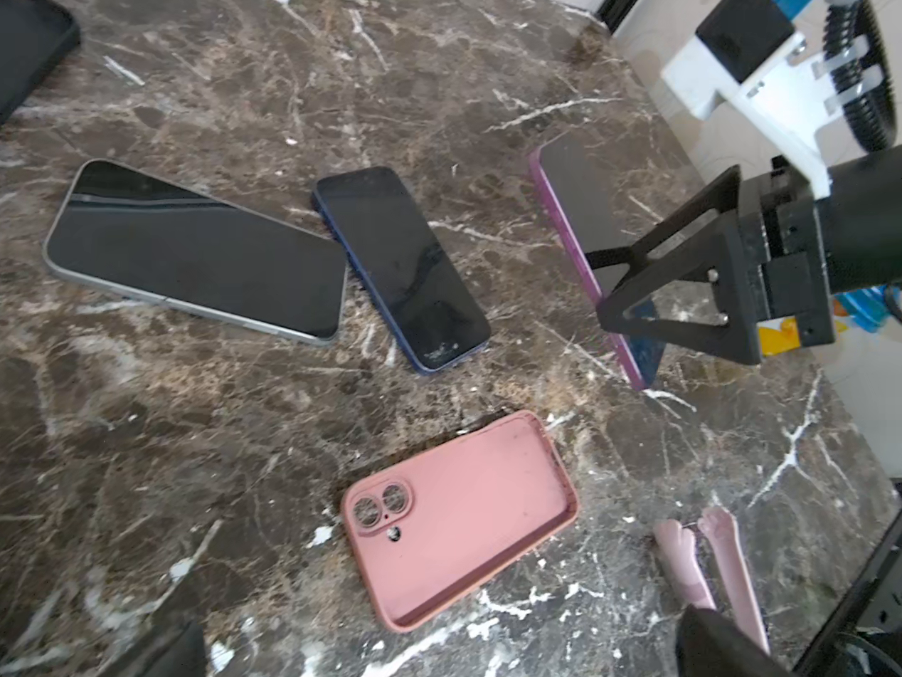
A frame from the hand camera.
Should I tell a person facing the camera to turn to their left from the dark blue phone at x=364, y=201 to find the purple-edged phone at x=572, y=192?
yes
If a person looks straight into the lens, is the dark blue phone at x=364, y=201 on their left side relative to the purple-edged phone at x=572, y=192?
no
